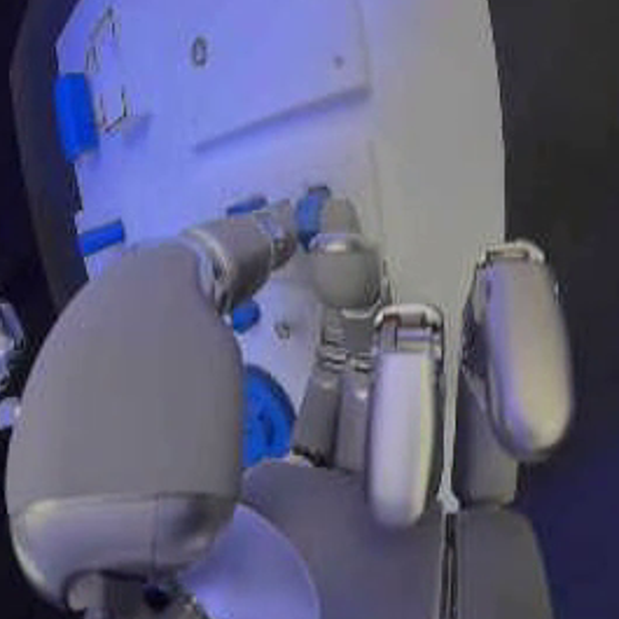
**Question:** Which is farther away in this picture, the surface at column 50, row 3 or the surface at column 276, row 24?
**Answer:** the surface at column 50, row 3

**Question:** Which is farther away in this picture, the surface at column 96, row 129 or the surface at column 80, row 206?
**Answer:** the surface at column 80, row 206

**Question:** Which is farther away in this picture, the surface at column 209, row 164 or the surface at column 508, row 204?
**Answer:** the surface at column 209, row 164

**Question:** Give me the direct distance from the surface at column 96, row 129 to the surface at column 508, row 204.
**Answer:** 298 mm or so.

